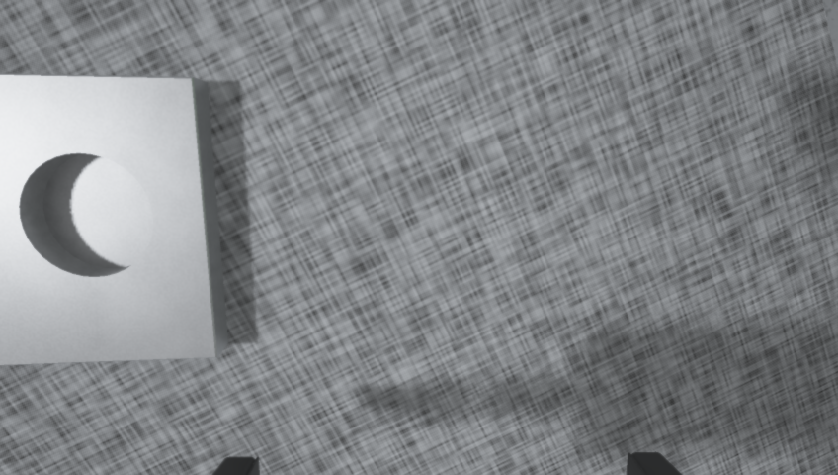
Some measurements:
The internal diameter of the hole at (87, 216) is 0.038 meters.
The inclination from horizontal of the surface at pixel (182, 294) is 0 deg.
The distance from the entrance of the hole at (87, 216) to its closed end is 0.011 meters.
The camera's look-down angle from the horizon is 77 deg.
